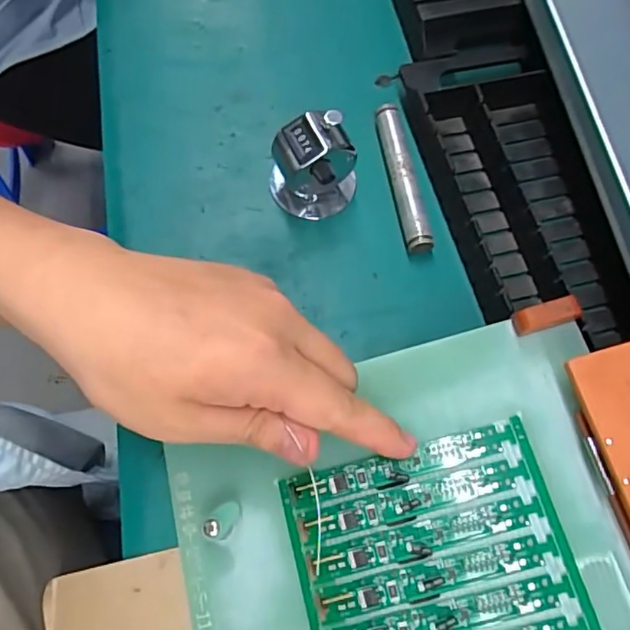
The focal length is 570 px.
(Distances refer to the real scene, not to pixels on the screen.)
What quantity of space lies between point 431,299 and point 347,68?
177 mm

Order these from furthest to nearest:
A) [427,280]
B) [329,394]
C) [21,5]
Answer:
1. [21,5]
2. [427,280]
3. [329,394]

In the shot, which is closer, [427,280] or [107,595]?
[107,595]

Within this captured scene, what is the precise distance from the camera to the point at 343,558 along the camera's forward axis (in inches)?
10.41

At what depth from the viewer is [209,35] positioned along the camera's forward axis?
398 millimetres

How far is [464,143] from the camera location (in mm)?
369

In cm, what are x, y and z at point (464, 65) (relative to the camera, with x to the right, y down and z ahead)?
(10.0, -16.7, 37.5)

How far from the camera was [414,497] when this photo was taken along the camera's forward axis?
26.9 centimetres

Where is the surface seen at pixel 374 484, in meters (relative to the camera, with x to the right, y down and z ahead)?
(0.028, 0.081, 0.273)

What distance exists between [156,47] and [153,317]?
0.26 m

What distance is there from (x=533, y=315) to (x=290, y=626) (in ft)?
0.60

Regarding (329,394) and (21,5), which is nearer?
(329,394)

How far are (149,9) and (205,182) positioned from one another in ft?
0.52

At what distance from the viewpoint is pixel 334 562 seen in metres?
0.26

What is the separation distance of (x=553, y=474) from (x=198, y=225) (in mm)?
238

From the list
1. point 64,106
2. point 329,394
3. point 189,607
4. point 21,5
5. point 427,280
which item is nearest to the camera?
point 329,394

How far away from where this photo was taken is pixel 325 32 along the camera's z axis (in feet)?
1.29

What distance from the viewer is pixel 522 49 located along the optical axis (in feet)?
1.22

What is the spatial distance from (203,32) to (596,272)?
31.1cm

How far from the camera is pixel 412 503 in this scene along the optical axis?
268mm

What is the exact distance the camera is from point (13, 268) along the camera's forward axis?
240 mm

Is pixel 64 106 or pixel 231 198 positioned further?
pixel 64 106

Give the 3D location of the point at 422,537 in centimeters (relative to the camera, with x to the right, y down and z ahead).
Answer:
(5.0, 10.2, 26.4)
